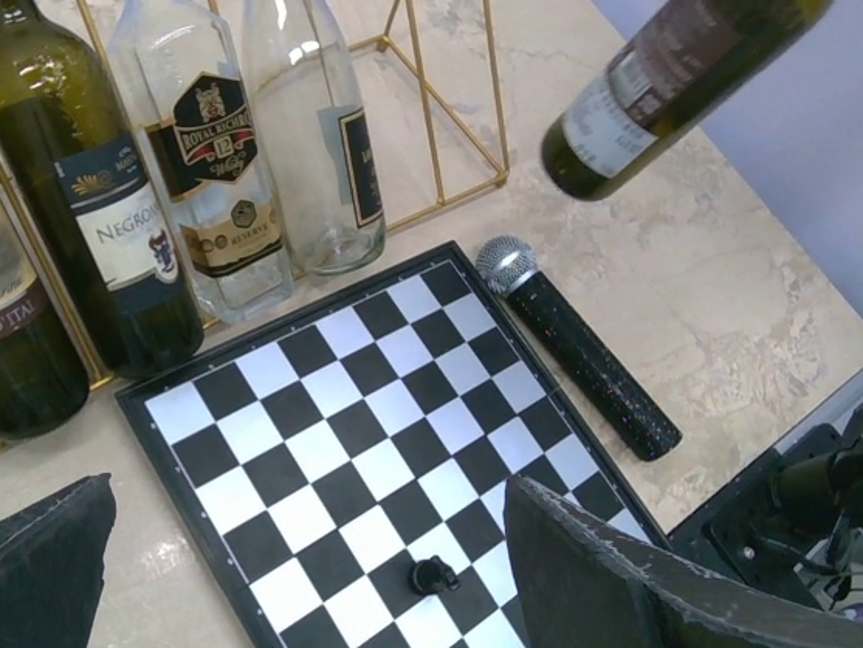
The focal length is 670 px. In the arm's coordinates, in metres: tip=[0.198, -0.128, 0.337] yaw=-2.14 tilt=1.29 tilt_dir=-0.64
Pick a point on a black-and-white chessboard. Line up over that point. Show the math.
Black-and-white chessboard: pixel (340, 434)
Where the gripper would land: (206, 618)
Gap right in the image ~ 0.084 m
Gap up in the image ~ 0.129 m
Image right, in the arm's axes = (cos(yaw), sin(yaw)) = (cos(-2.14), sin(-2.14)) = (-0.539, -0.842)
Image up, in the arm's axes = (-sin(yaw), cos(yaw)) = (0.842, -0.539)
Move = gap right * image right + gap up * image up = 0.084 * (-0.539, -0.842) + 0.129 * (0.842, -0.539) = (0.063, -0.140) m
New position = tip + move = (0.198, -0.128) + (0.063, -0.140) = (0.261, -0.268) m
Length of the move = sqrt(0.063**2 + (-0.140)**2) = 0.154 m
Lined up already (within 0.02 m)? 0.154 >= 0.02, so no
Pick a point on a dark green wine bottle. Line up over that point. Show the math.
Dark green wine bottle: pixel (47, 96)
Where the gripper would land: (206, 618)
Gap right in the image ~ -0.118 m
Gap up in the image ~ 0.246 m
Image right, in the arm's axes = (cos(yaw), sin(yaw)) = (cos(-2.14), sin(-2.14)) = (-0.539, -0.842)
Image up, in the arm's axes = (-sin(yaw), cos(yaw)) = (0.842, -0.539)
Move = gap right * image right + gap up * image up = -0.118 * (-0.539, -0.842) + 0.246 * (0.842, -0.539) = (0.271, -0.033) m
New position = tip + move = (0.198, -0.128) + (0.271, -0.033) = (0.469, -0.161) m
Length of the move = sqrt(0.271**2 + (-0.033)**2) = 0.273 m
Lined up already (within 0.02 m)? 0.273 >= 0.02, so no
